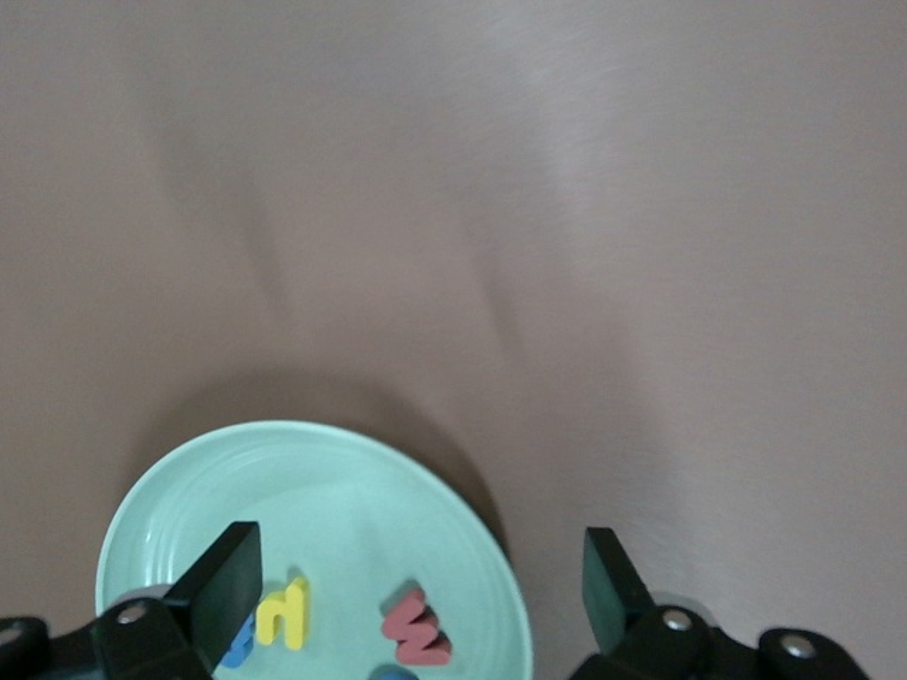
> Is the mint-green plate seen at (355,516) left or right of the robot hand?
left
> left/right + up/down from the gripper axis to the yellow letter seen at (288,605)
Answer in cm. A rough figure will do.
7 left, 7 down
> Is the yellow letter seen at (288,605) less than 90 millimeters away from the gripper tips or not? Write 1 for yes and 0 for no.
0
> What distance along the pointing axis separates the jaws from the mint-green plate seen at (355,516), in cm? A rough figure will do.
9
